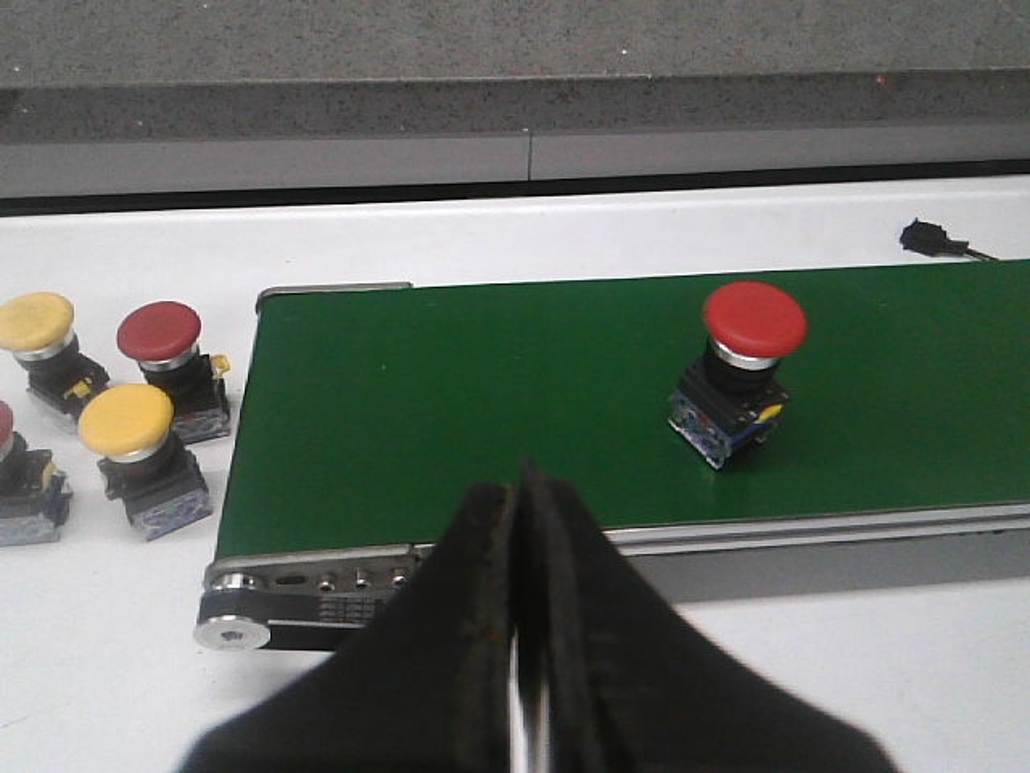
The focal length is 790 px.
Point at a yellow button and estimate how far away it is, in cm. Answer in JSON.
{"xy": [37, 318], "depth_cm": 38.3}
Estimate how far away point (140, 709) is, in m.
0.332
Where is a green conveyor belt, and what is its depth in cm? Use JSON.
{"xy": [391, 398], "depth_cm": 36.2}
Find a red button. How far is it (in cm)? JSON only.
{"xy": [752, 318], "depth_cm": 30.1}
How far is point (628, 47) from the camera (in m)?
0.541
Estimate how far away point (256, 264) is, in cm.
52.2
